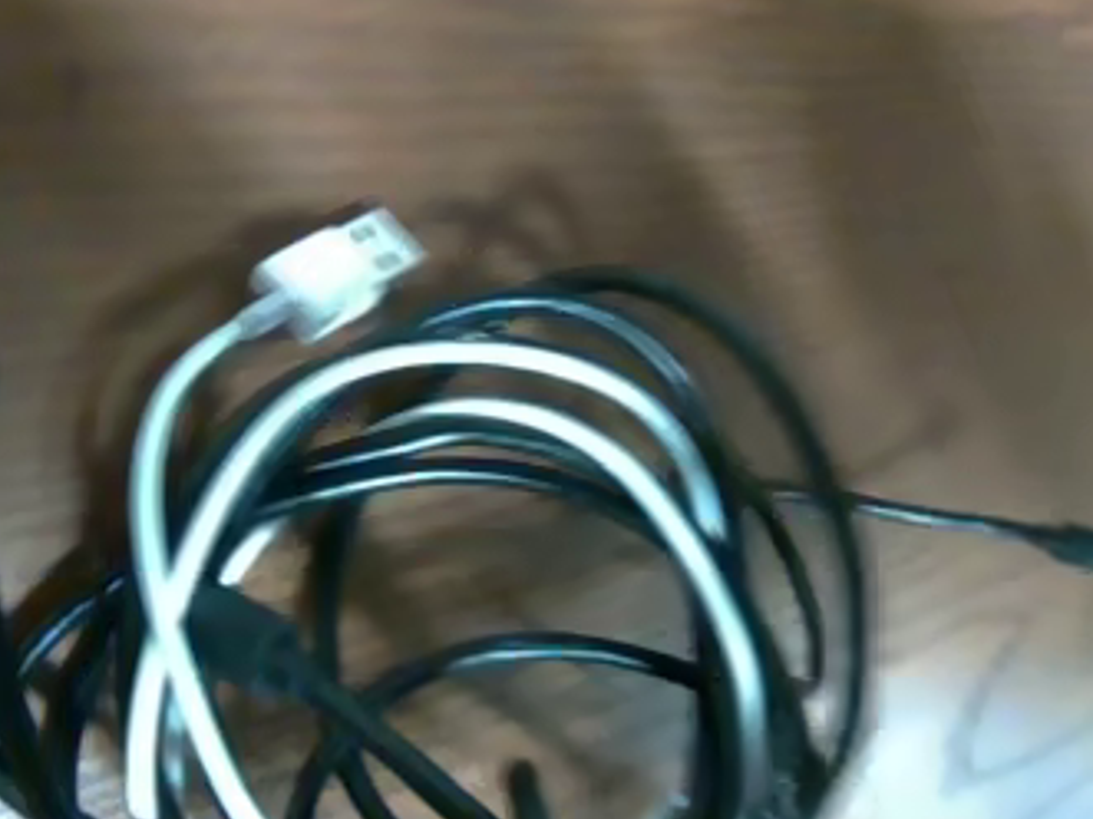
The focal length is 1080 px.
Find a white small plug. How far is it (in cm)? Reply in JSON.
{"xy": [335, 269], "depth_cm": 17.1}
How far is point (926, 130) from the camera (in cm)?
29.0
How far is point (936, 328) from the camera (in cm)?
30.3
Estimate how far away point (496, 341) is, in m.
0.181
